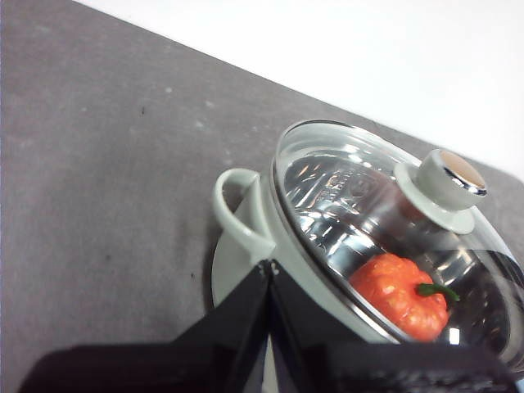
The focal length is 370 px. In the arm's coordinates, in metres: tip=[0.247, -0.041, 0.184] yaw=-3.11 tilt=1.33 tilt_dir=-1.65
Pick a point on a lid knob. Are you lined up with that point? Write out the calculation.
Lid knob: pixel (442, 178)
Going straight down, the gripper lands: below the picture
Error right in the picture ≈ 0.122 m
Error up in the picture ≈ 0.119 m
Picture right, in the arm's axes = (cos(yaw), sin(yaw)) = (cos(-3.11), sin(-3.11)) = (-1.000, -0.032)
Picture up, in the arm's axes = (-sin(yaw), cos(yaw)) = (0.032, -1.000)
Move = error right * picture right + error up * picture up = 0.122 * (-1.000, -0.032) + 0.119 * (0.032, -1.000) = (-0.118, -0.123) m
New position = tip + move = (0.247, -0.041) + (-0.118, -0.123) = (0.129, -0.164) m
Distance to move = sqrt((-0.118)^2 + (-0.123)^2) = 0.170 m
Lined up (within 0.02 m)? 0.170 >= 0.02, so no
